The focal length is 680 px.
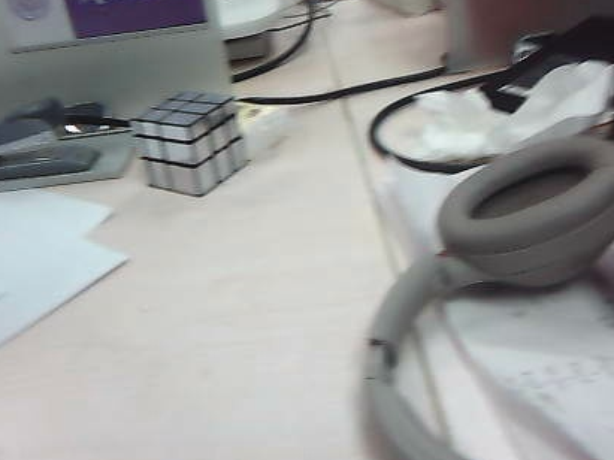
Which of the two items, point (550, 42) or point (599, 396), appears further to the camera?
point (550, 42)

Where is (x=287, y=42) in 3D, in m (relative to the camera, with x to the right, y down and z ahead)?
(-0.023, -0.222, 0.800)

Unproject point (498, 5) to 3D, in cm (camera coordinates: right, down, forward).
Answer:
(17.1, -20.2, 61.2)

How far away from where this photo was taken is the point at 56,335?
0.380 meters

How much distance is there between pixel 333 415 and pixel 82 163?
13.68 inches

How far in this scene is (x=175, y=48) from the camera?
610 millimetres

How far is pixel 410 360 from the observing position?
1.074 ft

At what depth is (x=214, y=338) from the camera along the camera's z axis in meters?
0.361

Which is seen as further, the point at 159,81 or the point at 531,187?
the point at 159,81

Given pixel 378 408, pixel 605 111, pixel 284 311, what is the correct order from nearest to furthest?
pixel 378 408
pixel 284 311
pixel 605 111

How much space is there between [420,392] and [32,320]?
0.228 metres

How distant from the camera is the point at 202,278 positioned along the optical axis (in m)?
0.408

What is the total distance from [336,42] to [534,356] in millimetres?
539

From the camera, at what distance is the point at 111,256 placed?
1.454ft

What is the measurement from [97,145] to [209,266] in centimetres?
23.5

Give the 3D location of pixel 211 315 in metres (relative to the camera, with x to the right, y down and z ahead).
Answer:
(-0.053, 0.048, 0.376)

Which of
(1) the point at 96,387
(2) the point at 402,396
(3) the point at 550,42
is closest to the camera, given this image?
(2) the point at 402,396

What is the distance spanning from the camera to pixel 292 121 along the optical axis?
23.44 inches

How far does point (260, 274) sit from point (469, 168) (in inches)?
6.86

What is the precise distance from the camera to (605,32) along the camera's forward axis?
1.915ft

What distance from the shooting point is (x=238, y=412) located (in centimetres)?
31.4

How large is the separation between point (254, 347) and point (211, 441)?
6.1 centimetres

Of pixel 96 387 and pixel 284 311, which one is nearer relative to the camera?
pixel 96 387
